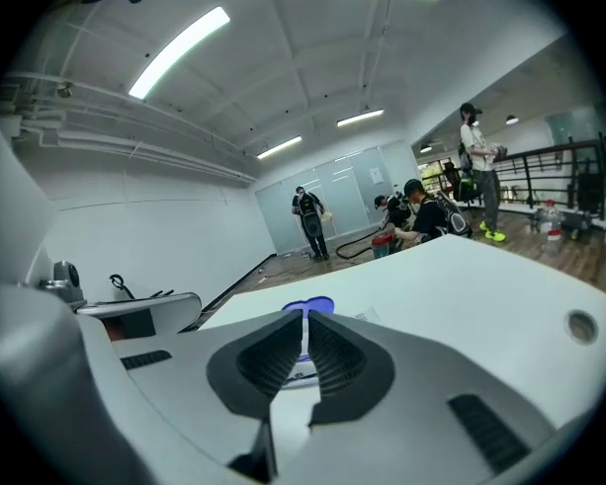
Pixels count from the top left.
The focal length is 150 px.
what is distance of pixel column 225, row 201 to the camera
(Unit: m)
About 3.67 meters.
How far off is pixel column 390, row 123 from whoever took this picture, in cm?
About 349 centimeters.
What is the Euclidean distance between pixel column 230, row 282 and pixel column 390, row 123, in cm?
About 633 centimeters.
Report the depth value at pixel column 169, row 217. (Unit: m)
About 2.15 meters.
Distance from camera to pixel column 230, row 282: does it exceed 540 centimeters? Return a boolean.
False
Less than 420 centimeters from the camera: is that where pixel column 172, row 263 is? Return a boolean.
True
